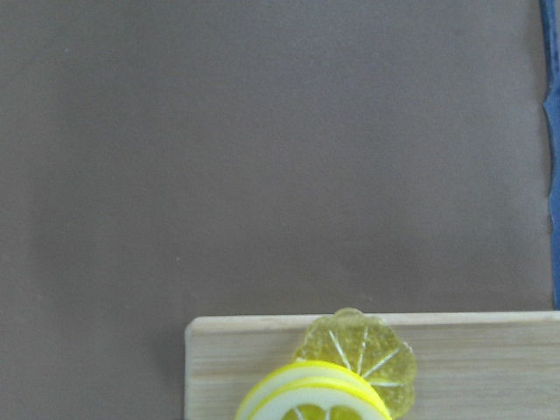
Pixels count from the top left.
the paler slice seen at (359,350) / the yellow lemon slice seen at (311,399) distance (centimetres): 3.2
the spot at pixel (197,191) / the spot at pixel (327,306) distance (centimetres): 7.7
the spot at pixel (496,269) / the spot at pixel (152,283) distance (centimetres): 15.2
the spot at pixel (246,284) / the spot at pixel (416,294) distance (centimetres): 7.5
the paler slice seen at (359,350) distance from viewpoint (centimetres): 15.5
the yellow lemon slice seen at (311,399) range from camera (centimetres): 13.0
